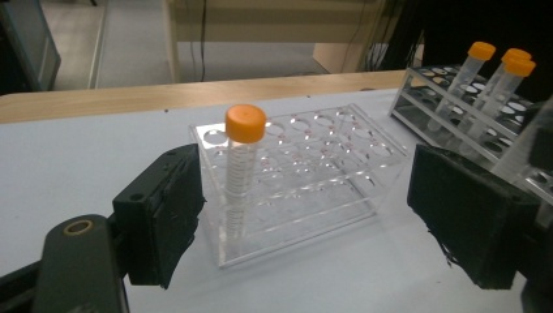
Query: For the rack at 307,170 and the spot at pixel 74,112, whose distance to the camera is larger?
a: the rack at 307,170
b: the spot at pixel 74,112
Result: b
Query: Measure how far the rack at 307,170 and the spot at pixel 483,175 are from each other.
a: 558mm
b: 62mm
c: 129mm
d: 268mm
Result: c
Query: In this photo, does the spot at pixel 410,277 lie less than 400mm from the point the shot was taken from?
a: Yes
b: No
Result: a
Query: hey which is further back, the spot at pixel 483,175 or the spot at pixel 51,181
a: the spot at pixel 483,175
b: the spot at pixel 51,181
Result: b
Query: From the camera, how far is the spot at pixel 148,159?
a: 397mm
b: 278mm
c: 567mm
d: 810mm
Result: b
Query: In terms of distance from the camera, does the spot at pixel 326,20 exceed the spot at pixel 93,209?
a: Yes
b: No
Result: a
